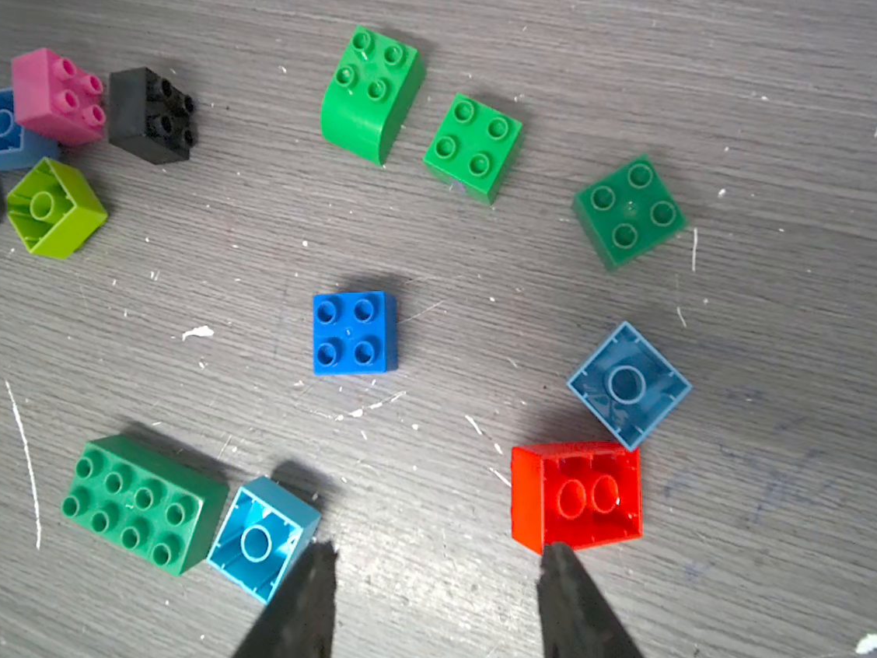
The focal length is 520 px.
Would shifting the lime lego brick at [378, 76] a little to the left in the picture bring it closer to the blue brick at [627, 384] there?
no
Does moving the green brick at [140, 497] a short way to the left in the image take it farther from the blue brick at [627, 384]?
yes
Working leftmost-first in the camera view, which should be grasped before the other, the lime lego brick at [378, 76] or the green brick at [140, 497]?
the green brick
